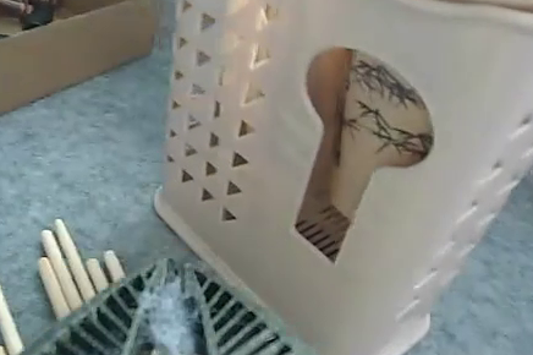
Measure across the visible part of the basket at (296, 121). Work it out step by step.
Actual size ≈ 14.0 cm
Opposite edges: (175, 41), (495, 214)
Size in pixels = √((495 − 175)² + (214 − 41)²) = 364 px
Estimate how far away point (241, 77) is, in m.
0.205
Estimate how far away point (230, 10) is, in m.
0.198
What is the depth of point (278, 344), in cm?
9.7
